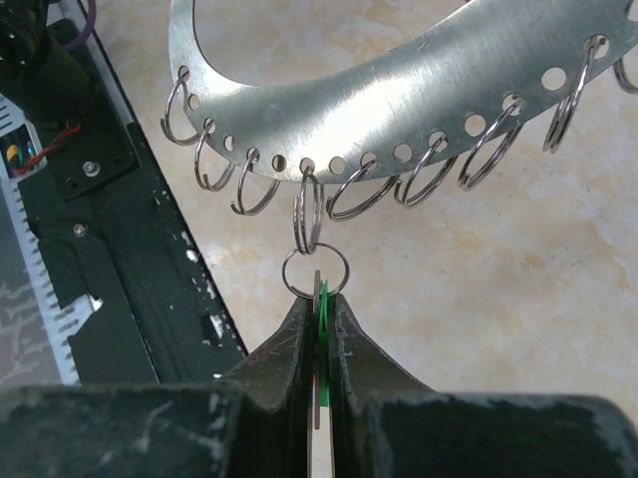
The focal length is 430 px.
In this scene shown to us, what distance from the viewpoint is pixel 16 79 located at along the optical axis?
0.322 m

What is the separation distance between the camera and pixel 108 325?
32.9cm

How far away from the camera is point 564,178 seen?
1.041ft

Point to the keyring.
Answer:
(424, 176)

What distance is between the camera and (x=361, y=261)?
0.321 m

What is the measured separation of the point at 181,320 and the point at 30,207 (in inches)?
6.90

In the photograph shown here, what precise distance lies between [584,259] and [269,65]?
30.6 cm

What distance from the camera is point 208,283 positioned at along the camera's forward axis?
333 millimetres

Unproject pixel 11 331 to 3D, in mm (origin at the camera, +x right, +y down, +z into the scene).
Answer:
(-238, 71, 339)

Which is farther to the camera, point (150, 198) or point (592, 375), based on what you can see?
point (150, 198)

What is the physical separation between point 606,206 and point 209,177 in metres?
0.309

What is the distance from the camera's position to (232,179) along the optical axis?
36.2cm

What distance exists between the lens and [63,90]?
14.38 inches

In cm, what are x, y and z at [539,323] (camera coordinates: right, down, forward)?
(15.1, 5.8, 28.8)

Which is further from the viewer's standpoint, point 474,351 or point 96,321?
point 96,321

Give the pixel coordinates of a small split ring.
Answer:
[316,272]

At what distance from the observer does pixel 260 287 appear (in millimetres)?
327

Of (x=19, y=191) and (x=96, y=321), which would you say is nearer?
(x=96, y=321)

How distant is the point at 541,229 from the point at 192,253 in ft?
0.870
